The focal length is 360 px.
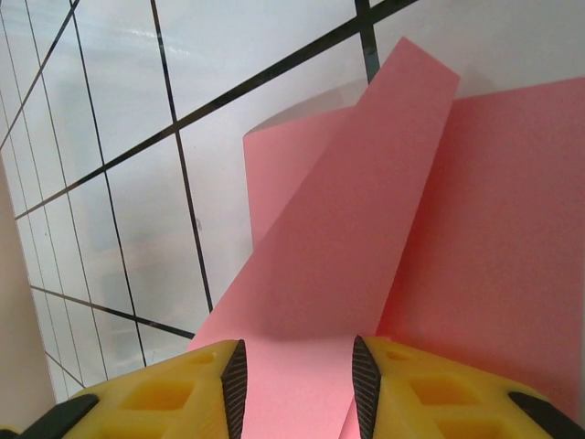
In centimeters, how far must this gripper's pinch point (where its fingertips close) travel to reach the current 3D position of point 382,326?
2.4

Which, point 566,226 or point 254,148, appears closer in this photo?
point 566,226

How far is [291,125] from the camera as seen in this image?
108mm

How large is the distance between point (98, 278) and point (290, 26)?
0.834 ft

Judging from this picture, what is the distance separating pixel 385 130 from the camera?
0.275ft

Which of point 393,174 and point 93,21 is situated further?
point 93,21

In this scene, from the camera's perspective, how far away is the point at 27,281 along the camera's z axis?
1.788 feet

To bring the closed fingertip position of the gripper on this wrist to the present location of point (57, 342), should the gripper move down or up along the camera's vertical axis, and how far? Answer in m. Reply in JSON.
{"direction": "down", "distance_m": 0.118}

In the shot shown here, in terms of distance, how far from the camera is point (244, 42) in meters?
0.12

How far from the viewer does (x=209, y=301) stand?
0.17 meters

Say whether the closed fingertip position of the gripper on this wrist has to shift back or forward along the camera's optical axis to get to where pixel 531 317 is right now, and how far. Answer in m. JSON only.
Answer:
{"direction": "back", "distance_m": 0.020}

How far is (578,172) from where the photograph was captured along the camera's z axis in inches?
2.53

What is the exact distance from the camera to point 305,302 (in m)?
0.10

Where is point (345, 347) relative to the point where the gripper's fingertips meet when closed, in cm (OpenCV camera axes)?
(1.3, 0.0, 0.8)

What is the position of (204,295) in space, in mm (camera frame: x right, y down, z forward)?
(-41, 34, 167)

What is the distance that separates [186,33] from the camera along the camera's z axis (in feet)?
0.47

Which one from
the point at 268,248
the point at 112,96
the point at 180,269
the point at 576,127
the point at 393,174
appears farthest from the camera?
the point at 112,96

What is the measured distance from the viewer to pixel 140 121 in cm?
18.3

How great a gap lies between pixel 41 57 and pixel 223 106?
0.819ft

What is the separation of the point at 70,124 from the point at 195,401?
270 millimetres

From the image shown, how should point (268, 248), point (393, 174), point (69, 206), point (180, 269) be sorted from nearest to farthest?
point (393, 174) < point (268, 248) < point (180, 269) < point (69, 206)

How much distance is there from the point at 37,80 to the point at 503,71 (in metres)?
0.36

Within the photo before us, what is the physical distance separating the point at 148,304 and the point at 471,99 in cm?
20.2

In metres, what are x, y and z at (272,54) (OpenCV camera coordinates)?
(-0.006, -0.052, 0.111)

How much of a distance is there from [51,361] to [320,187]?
0.58m

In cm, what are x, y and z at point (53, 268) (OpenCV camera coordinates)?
(-26.3, 5.0, 39.4)

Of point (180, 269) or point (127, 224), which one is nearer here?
point (180, 269)
